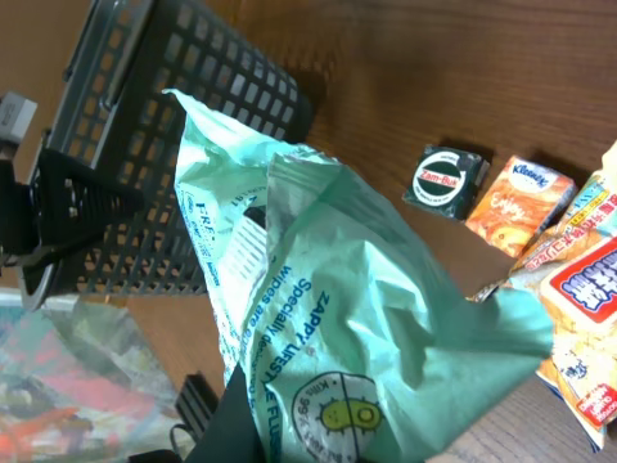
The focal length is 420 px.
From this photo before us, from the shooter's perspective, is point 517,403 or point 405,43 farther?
point 405,43

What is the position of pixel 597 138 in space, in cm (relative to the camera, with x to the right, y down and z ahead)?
(23.5, -7.6, 35.2)

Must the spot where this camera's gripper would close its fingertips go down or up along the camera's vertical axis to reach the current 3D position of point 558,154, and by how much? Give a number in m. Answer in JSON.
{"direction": "up", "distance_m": 0.100}

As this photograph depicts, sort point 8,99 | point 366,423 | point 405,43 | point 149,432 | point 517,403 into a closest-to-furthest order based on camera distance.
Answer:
1. point 366,423
2. point 8,99
3. point 517,403
4. point 405,43
5. point 149,432

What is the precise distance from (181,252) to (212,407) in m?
0.243

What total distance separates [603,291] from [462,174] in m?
0.159

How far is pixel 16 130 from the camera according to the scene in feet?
0.983

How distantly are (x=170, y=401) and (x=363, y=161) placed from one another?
3.071 ft

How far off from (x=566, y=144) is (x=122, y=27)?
631 mm

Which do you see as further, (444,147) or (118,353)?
(118,353)

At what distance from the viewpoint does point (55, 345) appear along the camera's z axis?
0.882 metres

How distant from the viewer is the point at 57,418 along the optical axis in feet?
3.091

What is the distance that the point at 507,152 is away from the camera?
0.401 metres

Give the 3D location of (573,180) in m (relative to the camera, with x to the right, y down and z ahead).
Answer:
(0.220, -0.042, 0.357)

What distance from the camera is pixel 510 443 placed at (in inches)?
13.61

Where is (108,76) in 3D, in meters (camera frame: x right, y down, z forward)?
(-0.320, -0.248, 0.644)

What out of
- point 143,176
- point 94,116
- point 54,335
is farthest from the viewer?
point 54,335

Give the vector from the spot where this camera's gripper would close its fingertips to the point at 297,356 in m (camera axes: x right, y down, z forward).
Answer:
(0.004, -0.013, -0.024)

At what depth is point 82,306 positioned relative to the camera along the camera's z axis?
0.892 meters

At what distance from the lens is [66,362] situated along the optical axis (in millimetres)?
909

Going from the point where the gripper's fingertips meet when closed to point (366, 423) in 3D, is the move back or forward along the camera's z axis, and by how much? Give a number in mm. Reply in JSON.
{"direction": "back", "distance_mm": 29}

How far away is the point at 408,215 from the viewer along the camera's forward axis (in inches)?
18.09

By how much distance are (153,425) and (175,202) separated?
0.875m

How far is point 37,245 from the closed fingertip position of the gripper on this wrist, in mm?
243

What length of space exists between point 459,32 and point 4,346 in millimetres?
981

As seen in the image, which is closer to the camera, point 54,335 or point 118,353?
point 54,335

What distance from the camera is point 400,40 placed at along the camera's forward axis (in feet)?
1.723
